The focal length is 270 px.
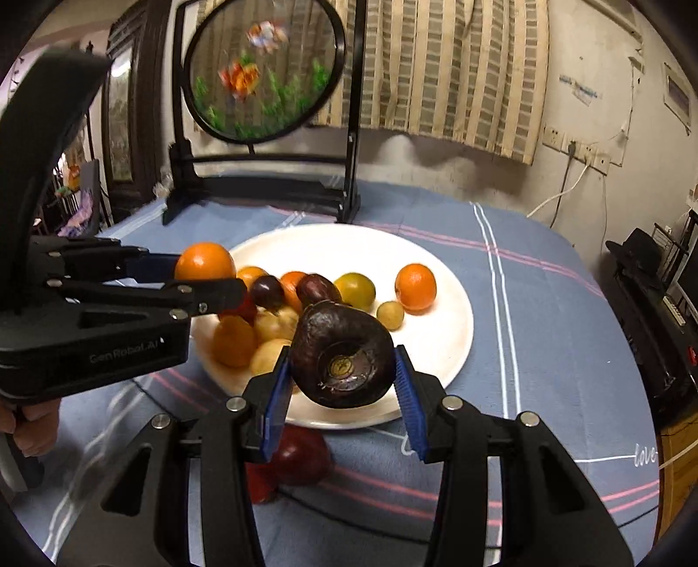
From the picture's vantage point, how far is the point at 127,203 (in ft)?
3.963

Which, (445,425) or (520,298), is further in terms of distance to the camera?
(520,298)

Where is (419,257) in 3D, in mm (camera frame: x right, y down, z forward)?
(84, -31, 298)

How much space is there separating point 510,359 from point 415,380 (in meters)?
0.178

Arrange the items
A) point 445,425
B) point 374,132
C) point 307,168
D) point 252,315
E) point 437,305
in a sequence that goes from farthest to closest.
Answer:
point 307,168, point 374,132, point 437,305, point 252,315, point 445,425

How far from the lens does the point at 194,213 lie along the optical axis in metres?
0.440

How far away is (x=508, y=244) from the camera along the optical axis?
359 millimetres

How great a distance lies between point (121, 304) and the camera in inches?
2.67

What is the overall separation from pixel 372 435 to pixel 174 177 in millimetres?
538

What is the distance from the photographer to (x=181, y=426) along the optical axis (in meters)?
0.066

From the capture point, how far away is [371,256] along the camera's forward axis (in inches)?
12.53

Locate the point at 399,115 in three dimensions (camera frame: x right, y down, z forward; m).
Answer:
(0.197, -0.614, 0.820)

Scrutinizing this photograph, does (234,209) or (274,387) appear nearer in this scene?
(274,387)

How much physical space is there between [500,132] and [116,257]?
0.967 m

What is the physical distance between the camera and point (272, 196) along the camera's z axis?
16.81 inches

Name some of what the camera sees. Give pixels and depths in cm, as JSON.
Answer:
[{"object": "orange", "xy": [205, 261], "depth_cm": 13.5}, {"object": "dark purple fruit", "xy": [343, 356], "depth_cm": 11.0}, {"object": "red fruit", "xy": [301, 456], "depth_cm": 12.7}]

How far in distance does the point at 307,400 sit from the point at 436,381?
118 mm

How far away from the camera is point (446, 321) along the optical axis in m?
0.237
